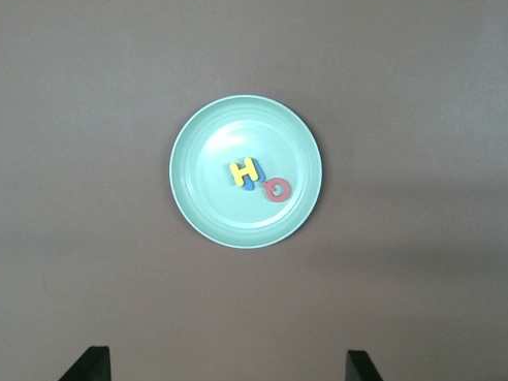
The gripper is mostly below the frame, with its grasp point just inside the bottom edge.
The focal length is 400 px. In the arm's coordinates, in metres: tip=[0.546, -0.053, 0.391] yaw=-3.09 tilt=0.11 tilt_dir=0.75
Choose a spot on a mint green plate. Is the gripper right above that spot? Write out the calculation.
Mint green plate: at (254, 214)
Going straight down, the gripper lands at: (271, 218)
Error right in the image ~ -0.024 m
Error up in the image ~ 0.006 m
Image right, in the arm's axes = (cos(yaw), sin(yaw)) = (cos(-3.09), sin(-3.09)) = (-0.999, -0.052)
Image up, in the arm's axes = (-sin(yaw), cos(yaw)) = (0.052, -0.999)
Move = error right * image right + error up * image up = -0.024 * (-0.999, -0.052) + 0.006 * (0.052, -0.999) = (0.024, -0.005) m
Target = tip + move = (0.546, -0.053) + (0.024, -0.005) = (0.570, -0.058) m
Length of the move = sqrt(0.024**2 + (-0.005)**2) = 0.025 m
Lined up (within 0.02 m)? 0.025 >= 0.02, so no
